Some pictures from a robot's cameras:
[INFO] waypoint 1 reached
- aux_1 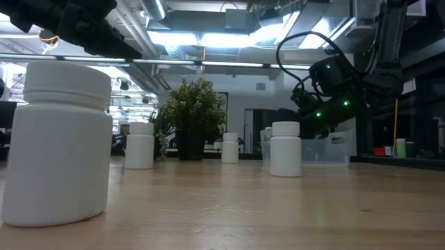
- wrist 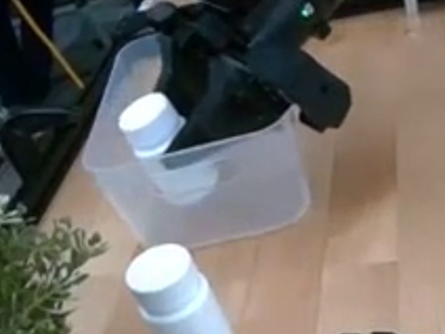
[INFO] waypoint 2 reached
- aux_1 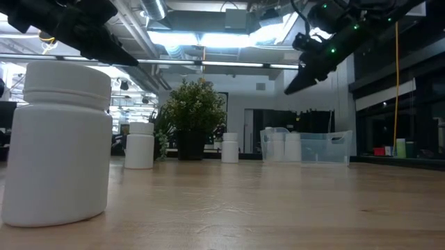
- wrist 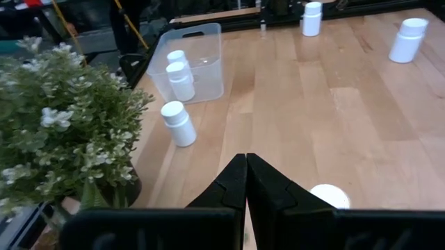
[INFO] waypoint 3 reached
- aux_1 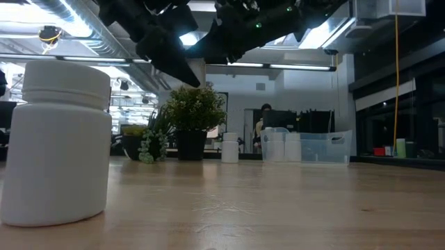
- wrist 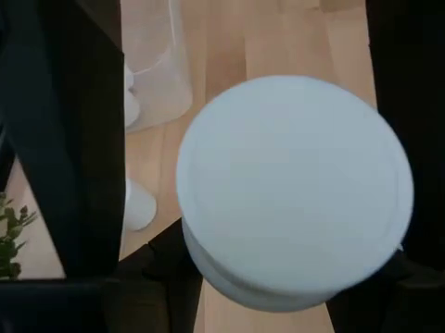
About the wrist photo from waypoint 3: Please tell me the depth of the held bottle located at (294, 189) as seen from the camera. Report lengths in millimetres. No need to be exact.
55 millimetres
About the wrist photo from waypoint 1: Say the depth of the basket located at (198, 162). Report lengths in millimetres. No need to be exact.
430 millimetres
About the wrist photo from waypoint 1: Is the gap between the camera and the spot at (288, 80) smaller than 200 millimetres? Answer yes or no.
no
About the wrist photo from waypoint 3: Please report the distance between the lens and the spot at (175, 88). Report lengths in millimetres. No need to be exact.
294 millimetres
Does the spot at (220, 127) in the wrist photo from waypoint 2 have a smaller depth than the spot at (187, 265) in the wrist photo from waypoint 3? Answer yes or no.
no
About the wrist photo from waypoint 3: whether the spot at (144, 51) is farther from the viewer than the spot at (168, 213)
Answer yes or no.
yes
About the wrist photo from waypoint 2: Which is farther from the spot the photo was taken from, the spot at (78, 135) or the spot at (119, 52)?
the spot at (119, 52)
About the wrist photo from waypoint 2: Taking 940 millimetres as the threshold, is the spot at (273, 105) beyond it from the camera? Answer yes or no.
no
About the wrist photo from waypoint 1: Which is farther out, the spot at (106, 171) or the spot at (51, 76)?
the spot at (51, 76)
